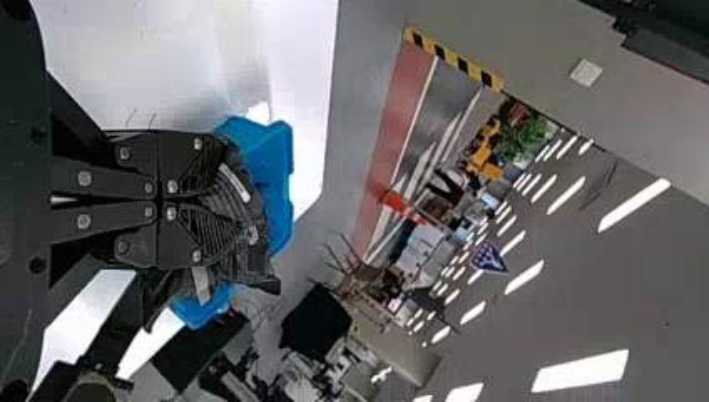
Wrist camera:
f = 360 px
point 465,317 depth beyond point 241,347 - 4.24 meters.
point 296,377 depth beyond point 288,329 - 1.27 meters.
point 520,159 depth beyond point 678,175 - 7.67 meters.
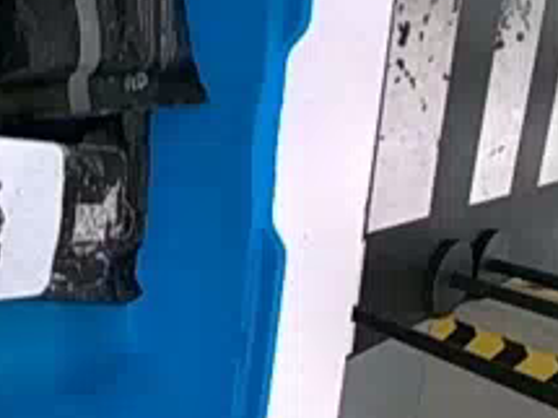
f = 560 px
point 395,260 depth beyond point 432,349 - 0.52 meters.
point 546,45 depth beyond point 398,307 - 0.47 meters.
